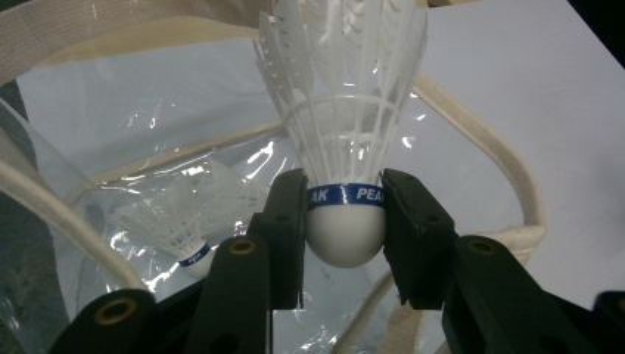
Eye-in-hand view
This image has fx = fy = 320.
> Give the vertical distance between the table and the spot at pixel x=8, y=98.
0.0cm
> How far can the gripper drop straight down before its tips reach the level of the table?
19.1cm
